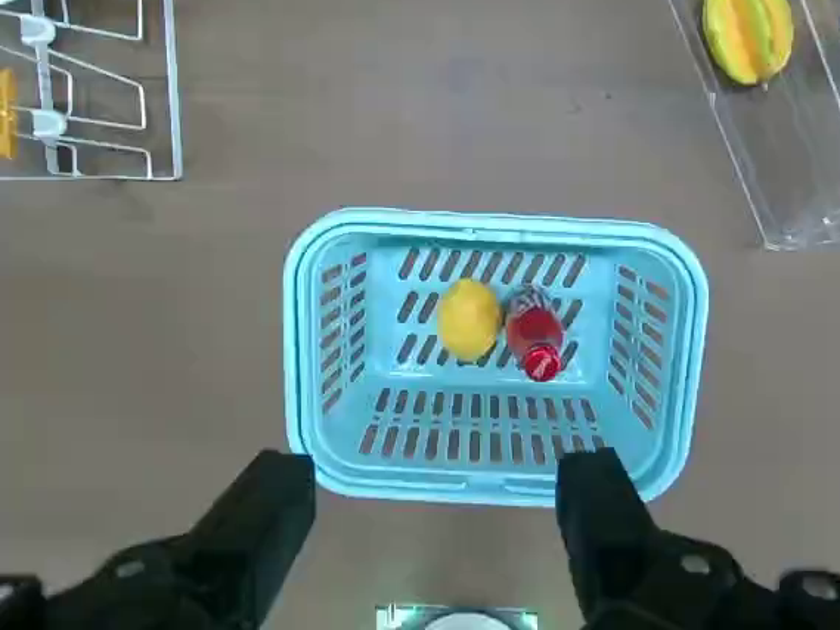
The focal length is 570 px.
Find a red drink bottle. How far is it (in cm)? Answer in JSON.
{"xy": [533, 334], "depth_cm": 46.3}
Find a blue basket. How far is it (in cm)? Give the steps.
Pixel: (487, 226)
Edges: (284, 349), (701, 369)
Size in the image = √((701 - 284)² + (369 - 349)²) = 417 px
Actual size ≈ 32.1 cm
Depth = focal length · actual size / size in the image = 570 · 32.1 / 417 = 43.9 cm
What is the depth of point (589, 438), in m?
0.53
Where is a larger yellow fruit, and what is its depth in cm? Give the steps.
Pixel: (747, 22)
Edges: (701, 25), (793, 25)
Size in the image = 793 - 701 = 92 px
Actual size ≈ 7.8 cm
Depth = focal length · actual size / size in the image = 570 · 7.8 / 92 = 48.3 cm
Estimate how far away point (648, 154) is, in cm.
58.0
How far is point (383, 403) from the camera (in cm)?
58.2
